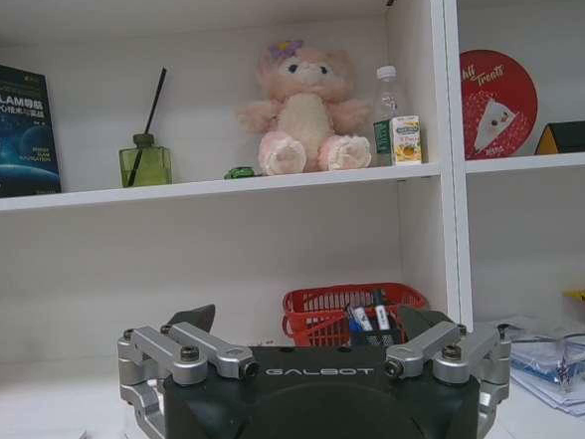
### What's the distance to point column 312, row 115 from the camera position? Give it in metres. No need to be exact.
0.70 m

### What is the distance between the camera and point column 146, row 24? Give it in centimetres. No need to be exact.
75 cm

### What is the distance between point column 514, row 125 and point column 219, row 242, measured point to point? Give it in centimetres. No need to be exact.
62 cm

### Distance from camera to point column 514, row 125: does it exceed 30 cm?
yes

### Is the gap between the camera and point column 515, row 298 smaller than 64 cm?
no

